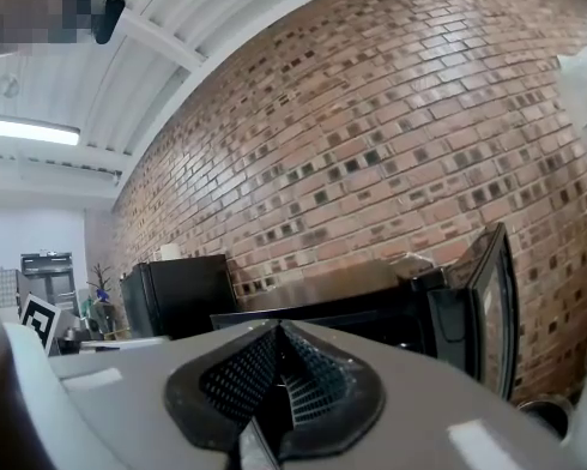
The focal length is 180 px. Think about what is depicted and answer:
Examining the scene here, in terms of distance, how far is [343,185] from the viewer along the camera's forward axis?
1.942 ft

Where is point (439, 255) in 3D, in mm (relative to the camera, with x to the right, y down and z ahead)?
(439, 64, 470)

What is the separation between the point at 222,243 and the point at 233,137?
0.533 metres

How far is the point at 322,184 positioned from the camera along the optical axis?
0.621 m

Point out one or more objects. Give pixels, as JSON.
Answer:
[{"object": "shelf", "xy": [254, 465]}]

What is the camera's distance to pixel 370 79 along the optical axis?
1.731 feet

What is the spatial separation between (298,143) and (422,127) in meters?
0.440

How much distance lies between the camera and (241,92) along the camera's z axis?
785 millimetres

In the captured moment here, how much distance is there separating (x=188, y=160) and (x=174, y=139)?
12.57 inches

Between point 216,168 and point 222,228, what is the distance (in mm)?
317

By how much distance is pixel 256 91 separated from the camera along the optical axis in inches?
29.22

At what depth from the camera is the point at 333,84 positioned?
58.8cm

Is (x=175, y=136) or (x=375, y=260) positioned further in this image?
(x=175, y=136)

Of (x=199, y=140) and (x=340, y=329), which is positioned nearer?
(x=340, y=329)

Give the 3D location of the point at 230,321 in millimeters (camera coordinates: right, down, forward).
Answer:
(-111, 157, 295)

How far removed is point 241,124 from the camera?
0.780m

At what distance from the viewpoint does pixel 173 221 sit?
1028 mm

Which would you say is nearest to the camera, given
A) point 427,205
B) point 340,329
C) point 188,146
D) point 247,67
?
point 340,329
